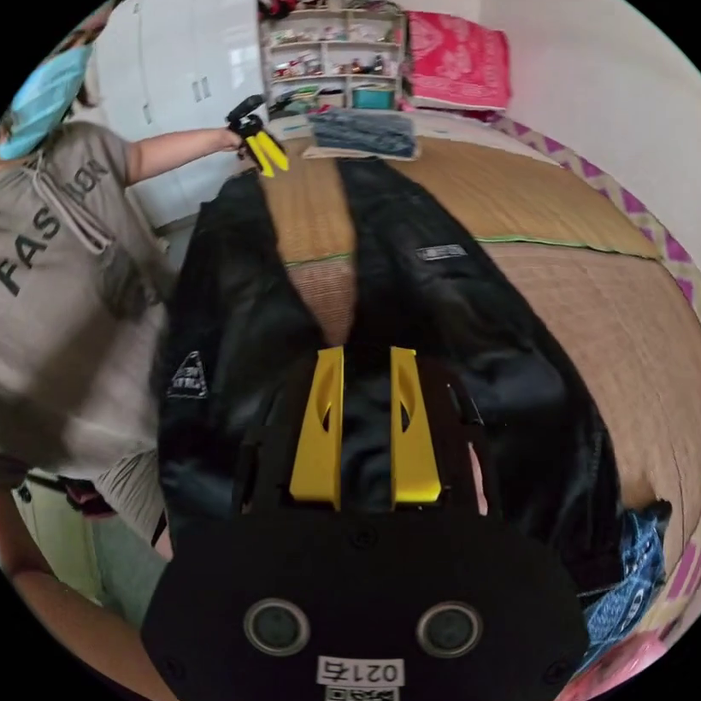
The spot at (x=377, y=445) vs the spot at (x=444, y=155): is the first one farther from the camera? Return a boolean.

False

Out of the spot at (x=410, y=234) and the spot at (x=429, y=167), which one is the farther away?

spot at (x=429, y=167)

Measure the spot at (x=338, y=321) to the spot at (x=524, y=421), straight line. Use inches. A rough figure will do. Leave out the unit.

11

